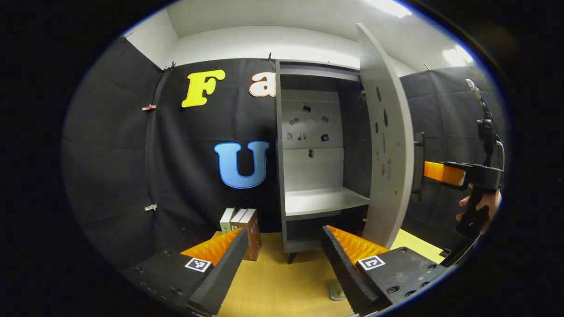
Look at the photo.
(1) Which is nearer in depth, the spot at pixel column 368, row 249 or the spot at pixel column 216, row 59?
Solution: spot at pixel column 368, row 249
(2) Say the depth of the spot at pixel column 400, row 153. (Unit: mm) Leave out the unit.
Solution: 360
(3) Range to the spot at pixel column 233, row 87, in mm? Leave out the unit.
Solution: 839
